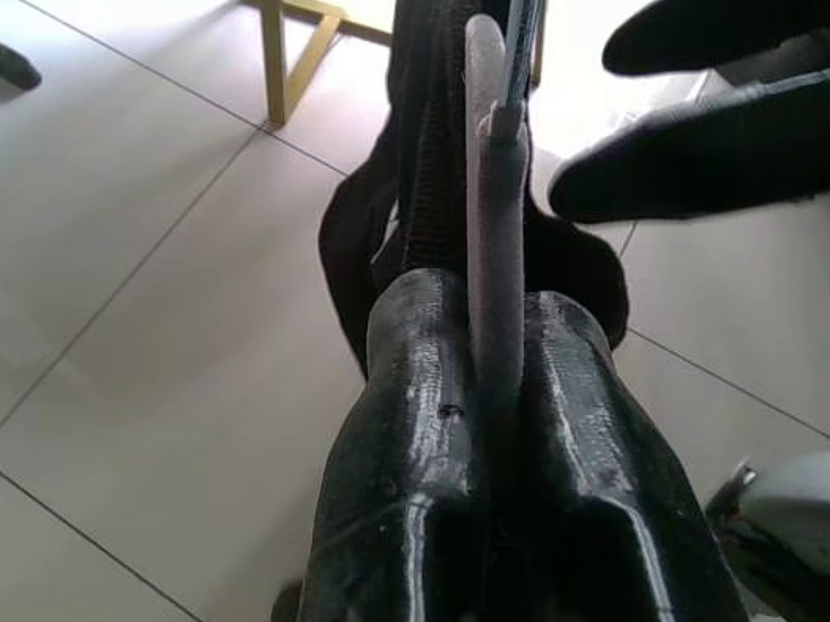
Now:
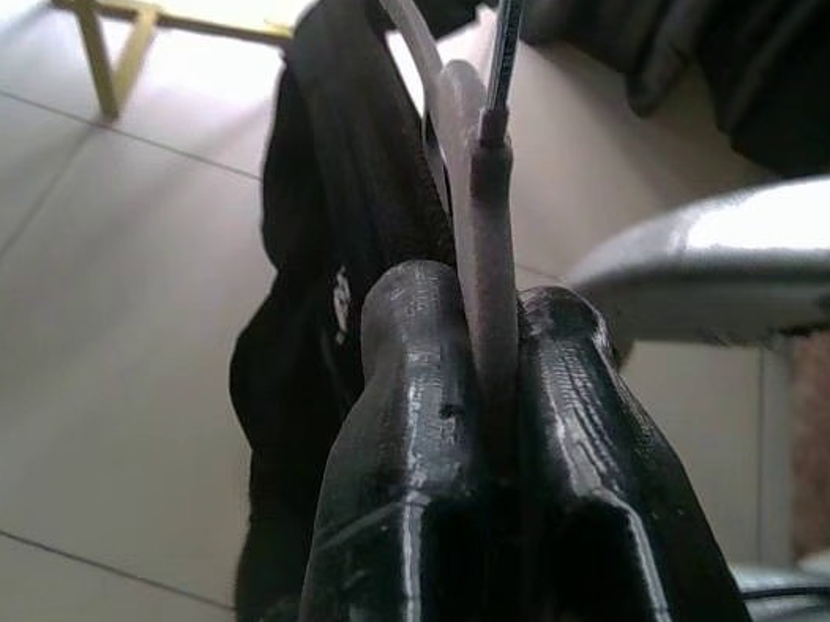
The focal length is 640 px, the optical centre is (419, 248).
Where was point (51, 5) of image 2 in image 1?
[241, 1]
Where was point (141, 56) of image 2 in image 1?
[317, 62]
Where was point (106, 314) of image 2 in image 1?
[237, 335]
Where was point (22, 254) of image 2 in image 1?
[169, 256]
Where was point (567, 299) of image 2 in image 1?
on the gripper
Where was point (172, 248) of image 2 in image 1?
[313, 276]
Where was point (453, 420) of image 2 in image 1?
on the gripper
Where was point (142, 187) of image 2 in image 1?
[295, 204]
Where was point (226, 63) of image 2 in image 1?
hidden
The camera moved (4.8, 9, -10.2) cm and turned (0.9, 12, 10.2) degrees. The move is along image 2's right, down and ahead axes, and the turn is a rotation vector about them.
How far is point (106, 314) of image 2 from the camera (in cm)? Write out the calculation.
Match in image 1: (237, 335)
Lens distortion: small
Without the rotation = (237, 335) rotated by (-0.9, -12, -10.2) degrees = (102, 399)
Shift in y = 399 − 314 = 85 px
Pixels from centre = 399 − 248 = 151 px
Depth = (focal length × move down − pixels from centre × move ahead) ÷ shift = (640 × 9 − 151 × (-10.2)) ÷ 85 = (5760 − (-1540.2)) ÷ 85 = 7300.2 ÷ 85 = 85.9 cm
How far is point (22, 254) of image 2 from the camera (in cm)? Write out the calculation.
Match in image 1: (169, 256)
Lens distortion: small
Without the rotation = (169, 256) rotated by (-0.9, -12, -10.2) degrees = (6, 330)
Shift in y = 330 − 254 = 76 px
Pixels from centre = 330 − 248 = 82 px
Depth = (focal length × move down − pixels from centre × move ahead) ÷ shift = (640 × 9 − 82 × (-10.2)) ÷ 76 = (5760 − (-836.4)) ÷ 76 = 6596.4 ÷ 76 = 86.8 cm
